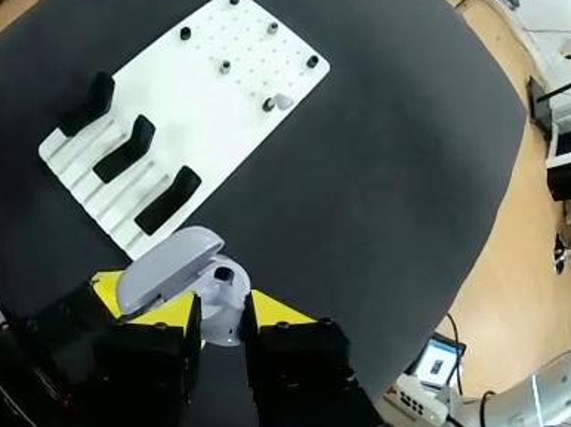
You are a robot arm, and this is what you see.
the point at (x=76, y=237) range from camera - 24.9 centimeters
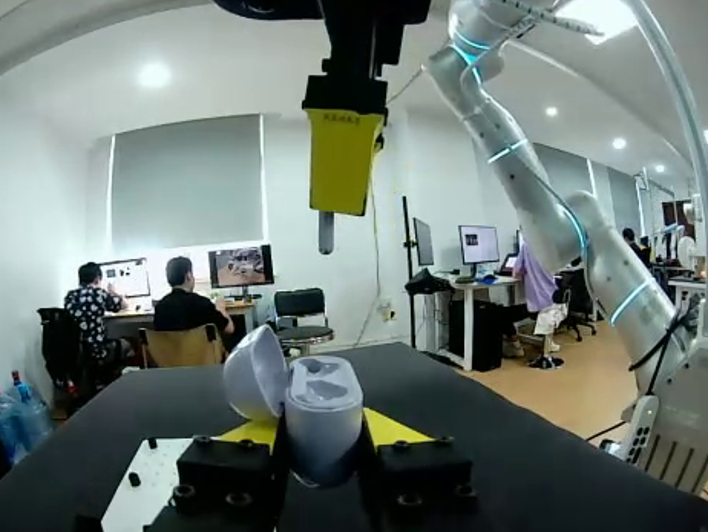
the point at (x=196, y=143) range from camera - 270.2 centimeters
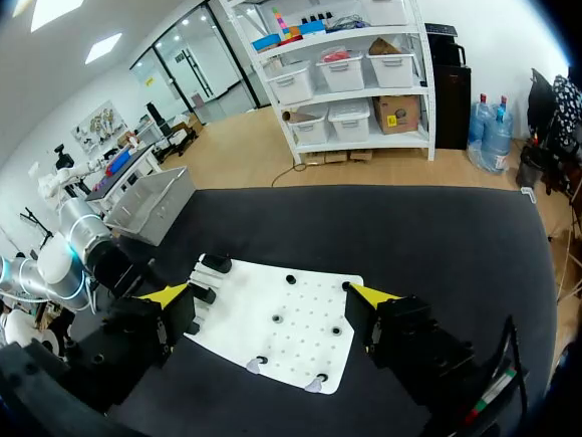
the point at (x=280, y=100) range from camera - 135.1 centimeters
